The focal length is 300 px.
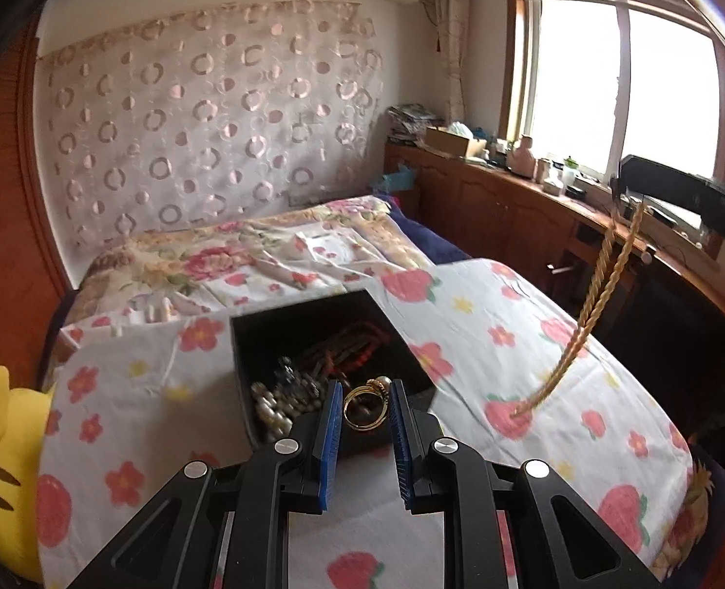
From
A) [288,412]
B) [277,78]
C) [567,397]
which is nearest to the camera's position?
[288,412]

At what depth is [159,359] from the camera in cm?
26.3

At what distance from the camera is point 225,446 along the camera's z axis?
19.7 centimetres

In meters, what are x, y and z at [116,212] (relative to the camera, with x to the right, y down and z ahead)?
(-1.562, -0.558, 1.381)

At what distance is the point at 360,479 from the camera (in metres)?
0.19

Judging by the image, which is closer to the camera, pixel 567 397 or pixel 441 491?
pixel 441 491

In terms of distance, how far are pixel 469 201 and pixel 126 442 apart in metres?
1.72

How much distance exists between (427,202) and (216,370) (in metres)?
1.82

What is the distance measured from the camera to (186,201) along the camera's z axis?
162.6 cm

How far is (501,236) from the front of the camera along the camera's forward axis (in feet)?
4.65

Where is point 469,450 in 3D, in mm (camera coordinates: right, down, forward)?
(30, 42, 71)

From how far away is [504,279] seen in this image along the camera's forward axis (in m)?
0.42

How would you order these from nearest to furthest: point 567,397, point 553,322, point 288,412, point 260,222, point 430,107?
point 288,412 < point 567,397 < point 553,322 < point 260,222 < point 430,107

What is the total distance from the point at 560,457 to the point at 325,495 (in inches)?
9.39

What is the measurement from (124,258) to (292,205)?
1.31 m

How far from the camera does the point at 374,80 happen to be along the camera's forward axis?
172.2cm

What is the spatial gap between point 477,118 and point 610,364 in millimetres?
2025

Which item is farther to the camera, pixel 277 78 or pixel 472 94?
pixel 472 94

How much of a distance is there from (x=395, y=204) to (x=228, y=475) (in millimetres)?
1459

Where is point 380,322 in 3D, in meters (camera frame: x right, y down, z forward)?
(0.015, 0.024, 0.254)

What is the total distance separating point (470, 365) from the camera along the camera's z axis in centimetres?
28.1

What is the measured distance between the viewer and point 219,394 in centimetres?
23.8
